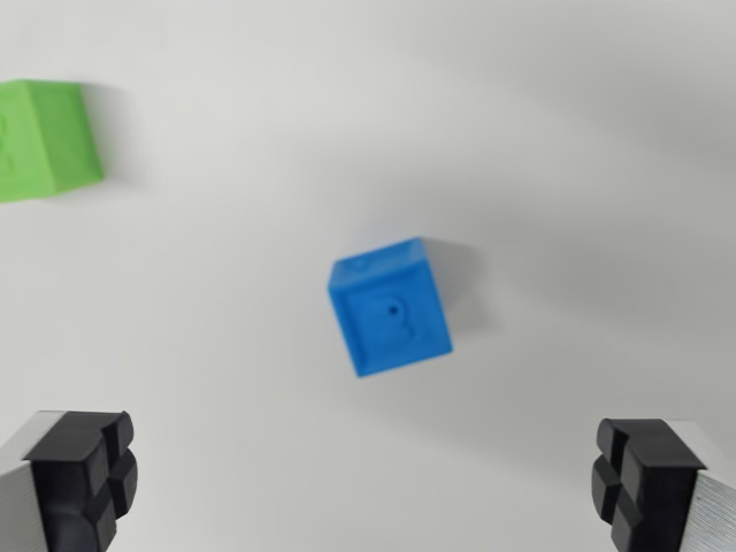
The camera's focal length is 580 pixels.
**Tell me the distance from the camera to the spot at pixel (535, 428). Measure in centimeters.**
roughly 37.3 cm

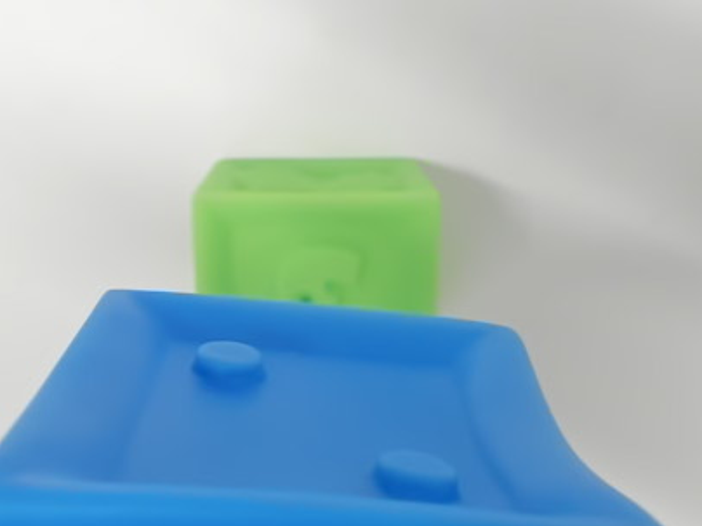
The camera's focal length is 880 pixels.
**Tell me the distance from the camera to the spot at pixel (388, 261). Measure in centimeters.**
roughly 19.8 cm

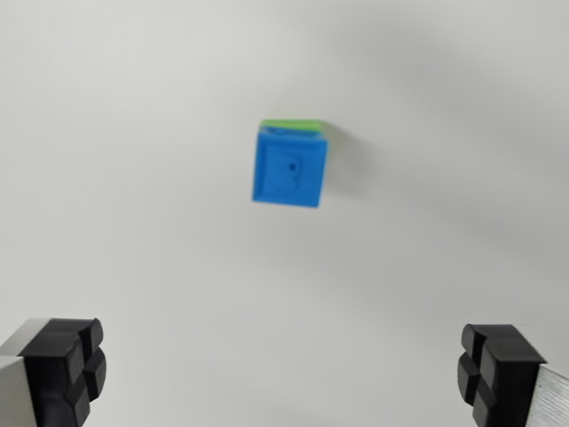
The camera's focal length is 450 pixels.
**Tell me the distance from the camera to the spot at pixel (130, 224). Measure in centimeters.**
roughly 47.1 cm

